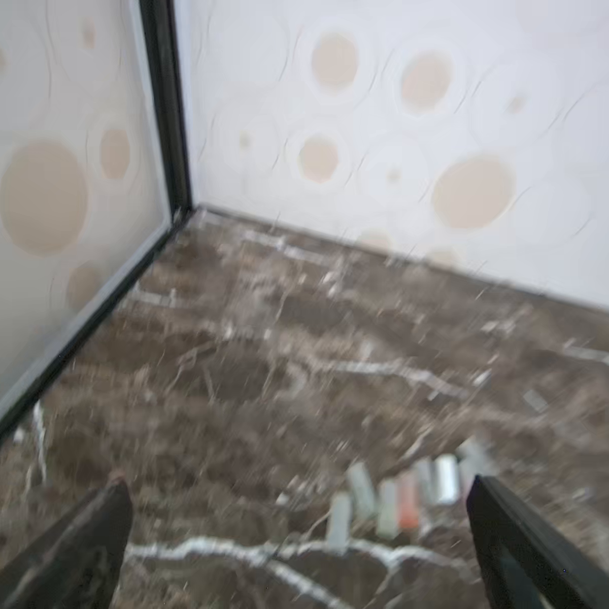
The arm's lateral step to align the jaws with the pen caps near column 402, row 495 is 85 mm to the right.
The pen caps near column 402, row 495 lies ahead of the gripper tips, along the gripper axis, by 124 mm.
